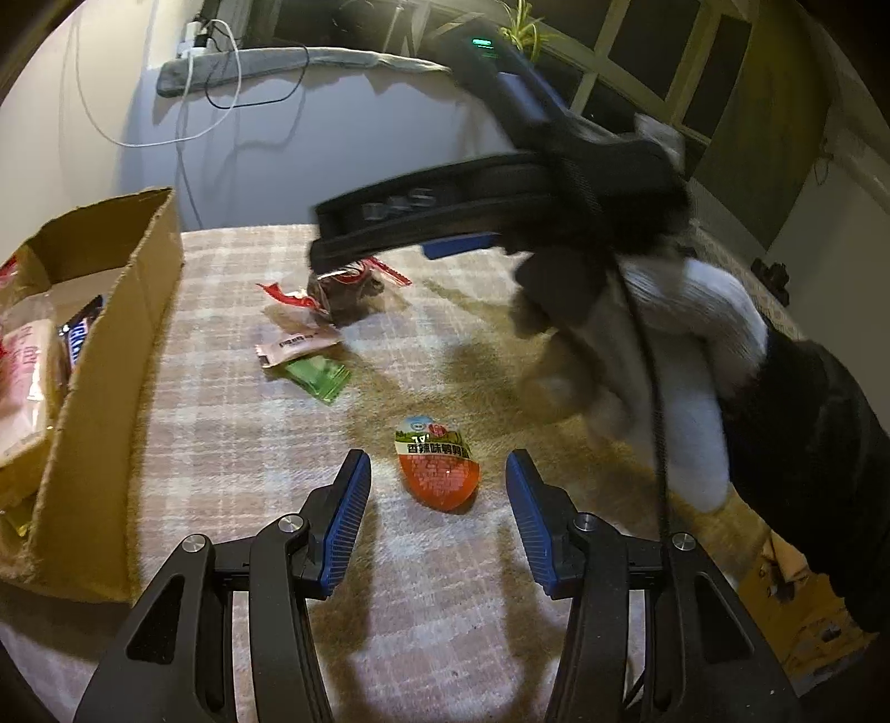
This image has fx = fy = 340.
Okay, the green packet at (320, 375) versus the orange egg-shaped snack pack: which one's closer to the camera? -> The orange egg-shaped snack pack
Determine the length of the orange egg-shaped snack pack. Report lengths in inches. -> 1.8 inches
